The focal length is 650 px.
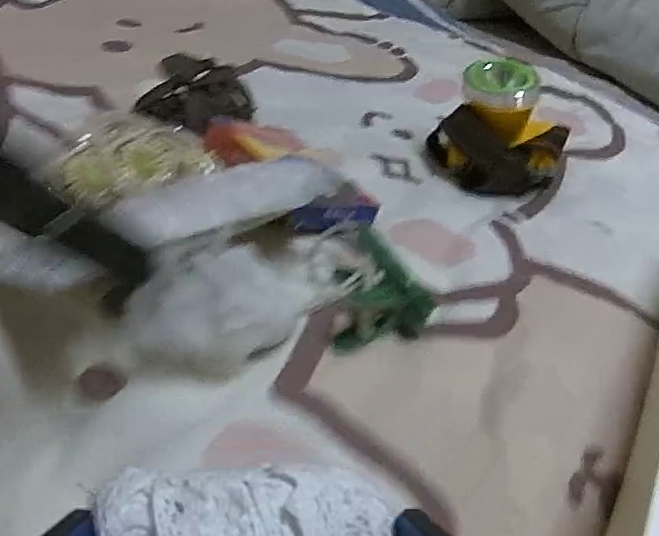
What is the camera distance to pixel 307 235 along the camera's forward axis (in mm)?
332

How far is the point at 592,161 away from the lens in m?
0.460

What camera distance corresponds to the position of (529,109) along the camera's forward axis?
38.7 cm

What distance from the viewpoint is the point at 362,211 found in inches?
13.64

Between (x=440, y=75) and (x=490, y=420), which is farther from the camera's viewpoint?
(x=440, y=75)

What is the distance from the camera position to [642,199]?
43.5cm

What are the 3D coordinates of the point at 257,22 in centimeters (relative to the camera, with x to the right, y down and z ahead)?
(-6.2, -23.1, 57.3)

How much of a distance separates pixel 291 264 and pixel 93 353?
0.106 meters

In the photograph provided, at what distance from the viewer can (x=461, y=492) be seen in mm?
226

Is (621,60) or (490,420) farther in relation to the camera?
(621,60)

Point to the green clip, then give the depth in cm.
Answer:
(378, 298), 28.0 cm

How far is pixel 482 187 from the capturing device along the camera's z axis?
0.411 meters

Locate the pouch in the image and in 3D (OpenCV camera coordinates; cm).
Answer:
(231, 194), at (-3.9, -3.0, 26.0)

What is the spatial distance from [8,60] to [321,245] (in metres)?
0.292

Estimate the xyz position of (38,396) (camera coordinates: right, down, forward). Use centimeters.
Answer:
(-11.2, 4.8, 22.7)

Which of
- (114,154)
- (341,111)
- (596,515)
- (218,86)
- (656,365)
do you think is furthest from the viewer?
(341,111)

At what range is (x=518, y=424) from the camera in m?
0.257

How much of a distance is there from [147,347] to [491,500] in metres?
0.144

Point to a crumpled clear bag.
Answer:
(205, 316)

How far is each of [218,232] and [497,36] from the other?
2.016ft
